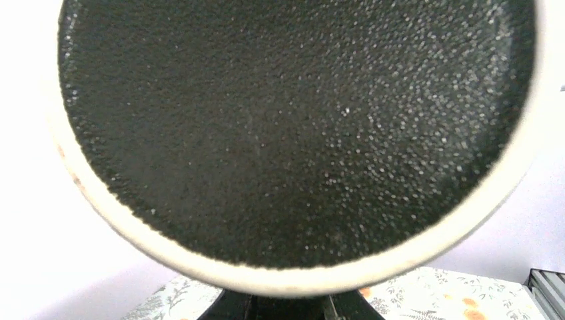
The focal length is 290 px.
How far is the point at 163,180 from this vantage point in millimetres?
71

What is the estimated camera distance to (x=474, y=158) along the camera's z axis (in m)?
0.07

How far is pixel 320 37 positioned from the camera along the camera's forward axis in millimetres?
77

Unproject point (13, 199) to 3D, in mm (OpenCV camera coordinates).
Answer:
(-342, 51, 361)

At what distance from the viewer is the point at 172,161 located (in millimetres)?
72

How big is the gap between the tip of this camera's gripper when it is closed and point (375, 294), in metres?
0.56

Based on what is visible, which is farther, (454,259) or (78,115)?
(454,259)

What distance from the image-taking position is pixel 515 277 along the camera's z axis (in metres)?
0.66

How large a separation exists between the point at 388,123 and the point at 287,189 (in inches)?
1.17

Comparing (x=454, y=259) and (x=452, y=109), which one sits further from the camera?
(x=454, y=259)

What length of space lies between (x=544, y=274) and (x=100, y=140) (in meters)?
0.87

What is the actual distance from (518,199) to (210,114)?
2.571ft

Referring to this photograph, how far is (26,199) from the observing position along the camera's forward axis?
374 mm

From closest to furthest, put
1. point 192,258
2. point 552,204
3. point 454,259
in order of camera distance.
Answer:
point 192,258 → point 552,204 → point 454,259

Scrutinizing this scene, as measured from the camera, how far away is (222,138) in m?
0.07

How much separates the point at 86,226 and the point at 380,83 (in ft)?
1.71

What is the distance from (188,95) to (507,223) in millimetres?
799

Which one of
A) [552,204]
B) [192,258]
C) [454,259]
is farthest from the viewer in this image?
[454,259]

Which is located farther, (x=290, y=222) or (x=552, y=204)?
(x=552, y=204)

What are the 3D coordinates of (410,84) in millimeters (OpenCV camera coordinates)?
(32, -19, 72)

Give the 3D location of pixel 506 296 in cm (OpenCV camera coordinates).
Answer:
(43.9, 27.0, 56.2)

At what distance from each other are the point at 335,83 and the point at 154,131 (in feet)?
0.16

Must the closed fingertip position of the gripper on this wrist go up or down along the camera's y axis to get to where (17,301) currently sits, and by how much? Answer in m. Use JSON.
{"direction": "down", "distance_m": 0.151}

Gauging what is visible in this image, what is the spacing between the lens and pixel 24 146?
1.205 ft

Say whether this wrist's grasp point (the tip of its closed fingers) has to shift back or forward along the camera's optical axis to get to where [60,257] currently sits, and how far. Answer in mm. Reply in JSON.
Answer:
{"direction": "forward", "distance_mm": 323}

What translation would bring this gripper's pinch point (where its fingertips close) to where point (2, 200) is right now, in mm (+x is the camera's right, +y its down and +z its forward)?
(-348, 16, 258)

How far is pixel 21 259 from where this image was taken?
0.38 metres
